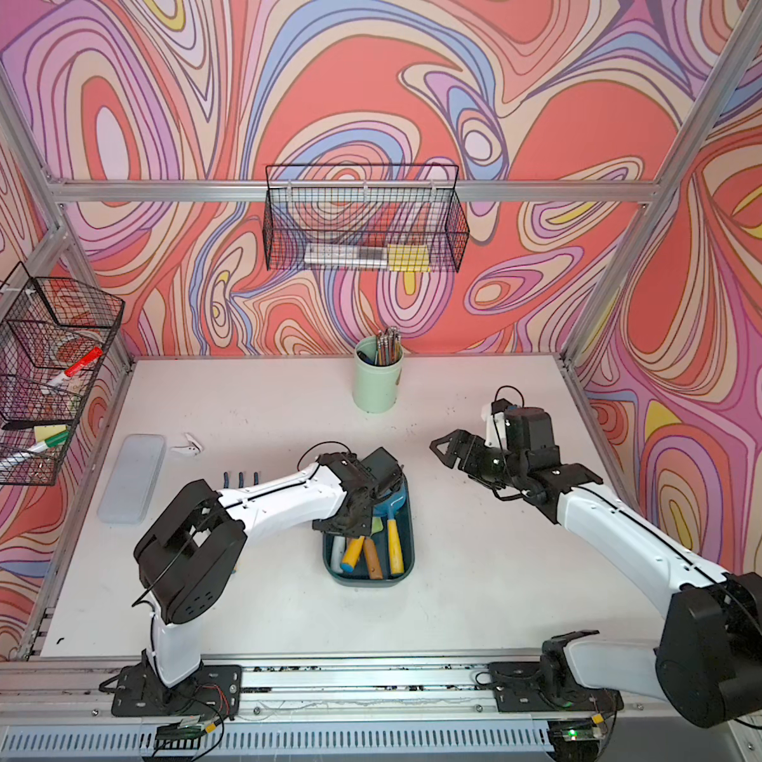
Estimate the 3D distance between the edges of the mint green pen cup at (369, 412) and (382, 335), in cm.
19.8
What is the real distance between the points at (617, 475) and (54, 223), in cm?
132.7
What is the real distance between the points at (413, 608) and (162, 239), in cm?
90.3
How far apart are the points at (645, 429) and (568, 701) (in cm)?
58.2
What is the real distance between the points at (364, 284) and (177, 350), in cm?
53.2
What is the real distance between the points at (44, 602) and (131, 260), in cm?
72.7
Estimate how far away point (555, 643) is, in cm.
67.1
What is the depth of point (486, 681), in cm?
76.7
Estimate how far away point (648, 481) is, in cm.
98.4
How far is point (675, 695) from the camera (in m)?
0.449
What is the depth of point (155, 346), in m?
1.246
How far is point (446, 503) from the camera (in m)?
0.965
